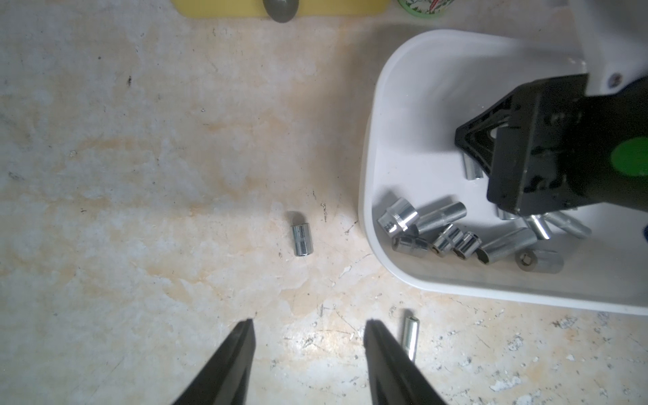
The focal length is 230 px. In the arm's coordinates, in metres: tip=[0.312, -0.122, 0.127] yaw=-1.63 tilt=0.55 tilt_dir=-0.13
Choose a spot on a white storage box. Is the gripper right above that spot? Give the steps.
White storage box: at (451, 72)
Going straight down, the gripper lands at: (309, 271)
Offset right in the picture ≈ 0.112 m
Offset up in the picture ≈ 0.154 m
Picture right, in the arm's axes = (cos(yaw), sin(yaw)) = (cos(-1.63), sin(-1.63)) = (-0.059, -0.998)
Picture up, in the arm's axes = (-sin(yaw), cos(yaw)) = (0.998, -0.059)
Move = offset right × picture right + offset up × picture up = 0.112 × (-0.059, -0.998) + 0.154 × (0.998, -0.059) = (0.147, -0.121) m
Target = tip + move = (0.312, -0.122) + (0.147, -0.121) = (0.459, -0.243) m
Distance to move = √(0.147² + (-0.121)²) = 0.190 m
Lined up (within 0.02 m)? 0.190 ≥ 0.02, so no
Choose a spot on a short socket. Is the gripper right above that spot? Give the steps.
Short socket: at (399, 217)
Going straight down, the gripper lands at: (309, 271)
Offset right in the picture ≈ 0.075 m
Offset up in the picture ≈ 0.047 m
Picture right, in the arm's axes = (cos(yaw), sin(yaw)) = (cos(-1.63), sin(-1.63)) = (-0.059, -0.998)
Picture up, in the arm's axes = (-sin(yaw), cos(yaw)) = (0.998, -0.059)
Move = offset right × picture right + offset up × picture up = 0.075 × (-0.059, -0.998) + 0.047 × (0.998, -0.059) = (0.042, -0.078) m
Target = tip + move = (0.312, -0.122) + (0.042, -0.078) = (0.354, -0.200) m
Distance to move = √(0.042² + (-0.078)²) = 0.089 m
Lined up (within 0.02 m)? 0.089 ≥ 0.02, so no
